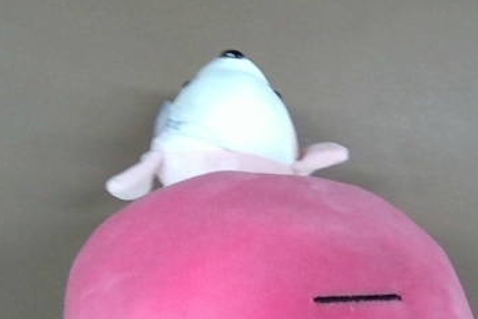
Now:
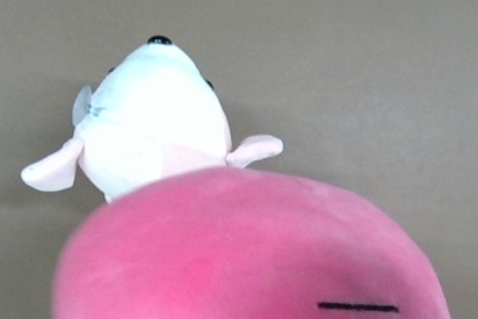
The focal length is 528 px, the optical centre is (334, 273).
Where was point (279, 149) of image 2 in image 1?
[345, 157]
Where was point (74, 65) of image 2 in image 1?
[142, 75]
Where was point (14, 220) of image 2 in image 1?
[87, 223]
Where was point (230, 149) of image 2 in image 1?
[297, 158]
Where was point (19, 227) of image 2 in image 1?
[92, 229]
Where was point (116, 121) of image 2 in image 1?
[194, 134]
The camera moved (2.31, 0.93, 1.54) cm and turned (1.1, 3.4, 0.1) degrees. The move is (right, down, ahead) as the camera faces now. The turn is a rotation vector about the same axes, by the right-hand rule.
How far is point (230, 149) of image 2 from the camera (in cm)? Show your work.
In image 1: (297, 158)
Lens distortion: small
Corrected for the turn = (297, 158) rotated by (-1.1, -3.4, -0.1) degrees = (265, 168)
Shift in x = 265 - 230 = 35 px
Pixels from centre = 265 - 334 = -69 px
Depth = (focal length · move right - pixels from centre · move ahead) / shift = (528 · 2.31 - (-69) · 1.54) / 35 = (1219.68 - (-106.26)) / 35 = 1325.94 / 35 = 37.9 cm
